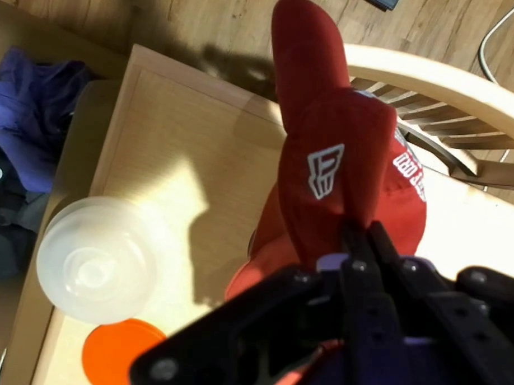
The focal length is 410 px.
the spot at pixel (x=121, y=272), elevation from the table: 2 inches.
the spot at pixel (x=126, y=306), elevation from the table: 2 inches.
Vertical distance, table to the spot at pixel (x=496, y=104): 4 inches.
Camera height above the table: 24 inches.
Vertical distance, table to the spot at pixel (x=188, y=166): 0 inches.
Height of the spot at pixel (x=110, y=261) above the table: 2 inches.
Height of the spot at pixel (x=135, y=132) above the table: 0 inches.
